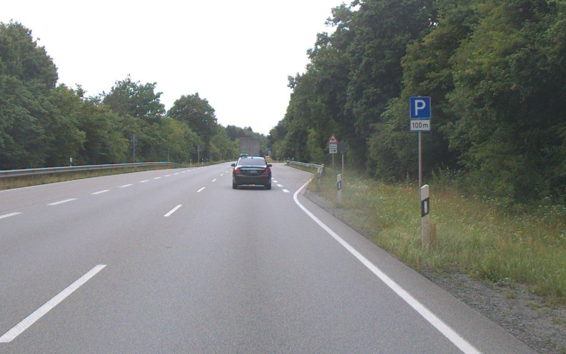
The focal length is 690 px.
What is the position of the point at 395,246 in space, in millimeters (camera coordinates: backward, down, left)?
(-11600, 1090, -1865)

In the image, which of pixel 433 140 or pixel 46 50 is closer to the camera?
pixel 433 140

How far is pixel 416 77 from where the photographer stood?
34.7 metres

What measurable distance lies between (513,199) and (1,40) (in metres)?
35.0

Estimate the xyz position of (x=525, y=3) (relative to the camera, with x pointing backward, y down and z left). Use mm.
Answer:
(-20709, -4925, -7217)

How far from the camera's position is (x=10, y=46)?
142 feet

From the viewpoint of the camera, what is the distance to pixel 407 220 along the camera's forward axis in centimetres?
1544

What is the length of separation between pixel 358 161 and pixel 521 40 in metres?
36.9

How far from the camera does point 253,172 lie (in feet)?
101

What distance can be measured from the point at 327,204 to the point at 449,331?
16.6m

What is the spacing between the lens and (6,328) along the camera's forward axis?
19.7 feet

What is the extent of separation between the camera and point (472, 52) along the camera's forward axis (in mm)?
24202

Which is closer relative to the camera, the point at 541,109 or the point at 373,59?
the point at 541,109

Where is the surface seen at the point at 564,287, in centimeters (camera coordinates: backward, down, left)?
(-828, 123, -329)

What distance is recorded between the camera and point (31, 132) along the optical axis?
139 feet

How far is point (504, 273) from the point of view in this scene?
9.01 meters

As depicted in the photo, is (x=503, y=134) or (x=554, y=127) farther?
(x=503, y=134)

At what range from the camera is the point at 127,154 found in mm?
74354

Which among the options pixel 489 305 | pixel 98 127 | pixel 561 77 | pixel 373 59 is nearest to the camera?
pixel 489 305

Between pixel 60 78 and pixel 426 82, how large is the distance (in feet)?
93.2

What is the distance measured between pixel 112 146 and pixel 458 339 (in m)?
59.0

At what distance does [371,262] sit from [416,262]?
25.0 inches

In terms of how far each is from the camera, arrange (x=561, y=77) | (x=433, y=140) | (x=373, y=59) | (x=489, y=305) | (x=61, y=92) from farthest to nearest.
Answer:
(x=61, y=92)
(x=373, y=59)
(x=433, y=140)
(x=561, y=77)
(x=489, y=305)
